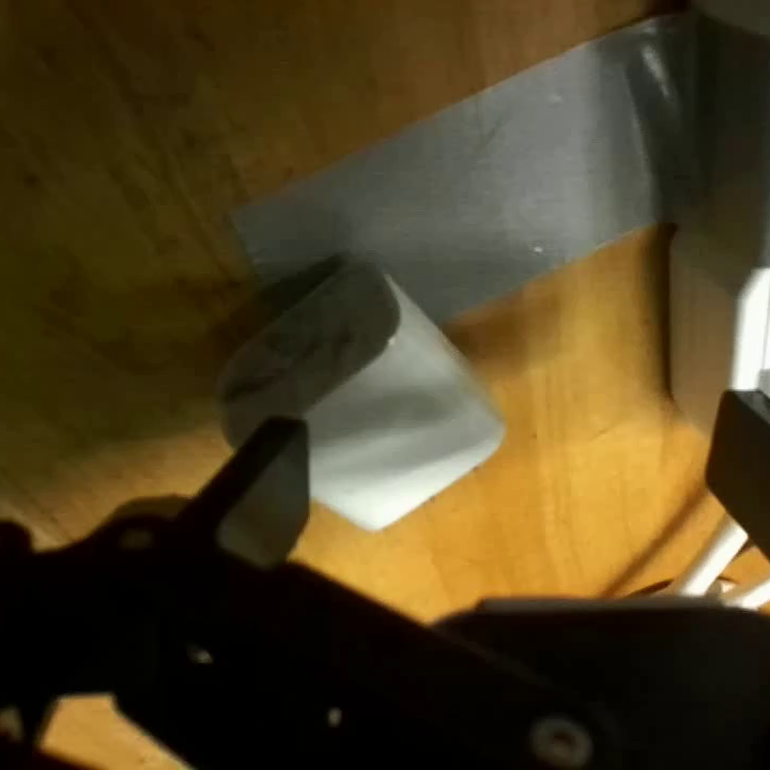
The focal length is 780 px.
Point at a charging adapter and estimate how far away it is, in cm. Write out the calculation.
Position in the image: (403, 424)
Edge pixels: (274, 321), (434, 495)
Size in the image = √((434 − 274)² + (495 − 321)²) = 236 px
Real size ≈ 4.9 cm
Distance = focal length × real size / size in the image = 780 × 4.9 / 236 = 16.2 cm
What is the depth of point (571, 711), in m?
0.07
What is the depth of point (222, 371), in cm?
16.3
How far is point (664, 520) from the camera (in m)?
0.26
